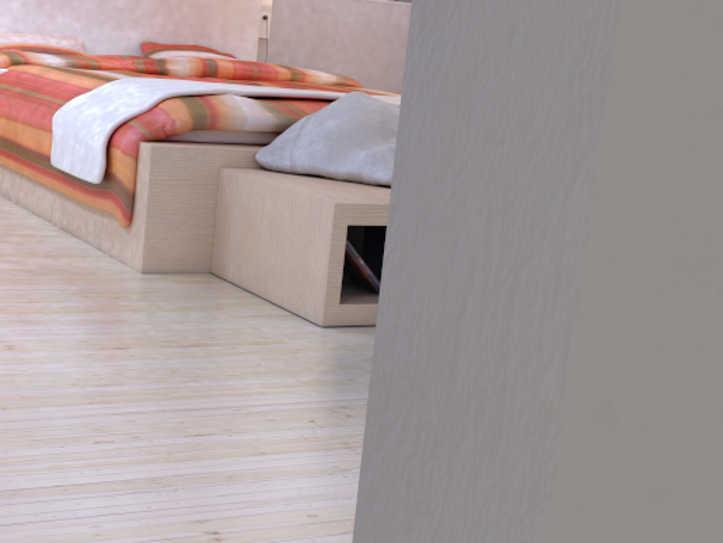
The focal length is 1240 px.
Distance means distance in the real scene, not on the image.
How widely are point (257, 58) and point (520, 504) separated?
20.3ft

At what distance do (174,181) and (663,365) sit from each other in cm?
273

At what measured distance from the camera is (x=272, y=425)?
2200 mm

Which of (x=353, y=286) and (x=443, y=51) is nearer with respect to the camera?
(x=443, y=51)

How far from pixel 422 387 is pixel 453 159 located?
17cm

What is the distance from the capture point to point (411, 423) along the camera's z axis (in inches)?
35.9

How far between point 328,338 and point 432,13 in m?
2.05

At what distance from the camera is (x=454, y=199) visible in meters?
0.87

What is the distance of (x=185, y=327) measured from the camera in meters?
2.86

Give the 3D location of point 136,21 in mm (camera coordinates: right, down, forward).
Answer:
(-1153, -1281, 6304)

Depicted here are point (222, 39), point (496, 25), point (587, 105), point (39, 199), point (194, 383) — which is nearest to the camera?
point (587, 105)

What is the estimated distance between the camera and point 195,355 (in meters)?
2.62

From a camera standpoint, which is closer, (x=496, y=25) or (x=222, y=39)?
(x=496, y=25)

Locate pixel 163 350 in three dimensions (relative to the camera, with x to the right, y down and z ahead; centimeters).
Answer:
(-42, 17, 263)

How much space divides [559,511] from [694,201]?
0.21m

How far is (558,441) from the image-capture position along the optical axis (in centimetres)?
78

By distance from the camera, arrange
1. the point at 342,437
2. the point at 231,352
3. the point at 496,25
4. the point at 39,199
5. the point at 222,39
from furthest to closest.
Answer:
1. the point at 222,39
2. the point at 39,199
3. the point at 231,352
4. the point at 342,437
5. the point at 496,25

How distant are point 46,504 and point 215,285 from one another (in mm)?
1680

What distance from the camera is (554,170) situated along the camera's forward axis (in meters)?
0.78

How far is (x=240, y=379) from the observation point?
2.47 m

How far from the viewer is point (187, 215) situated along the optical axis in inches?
136

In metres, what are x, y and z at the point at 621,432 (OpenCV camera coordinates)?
(0.16, 0.10, 0.80)

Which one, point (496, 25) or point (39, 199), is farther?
point (39, 199)
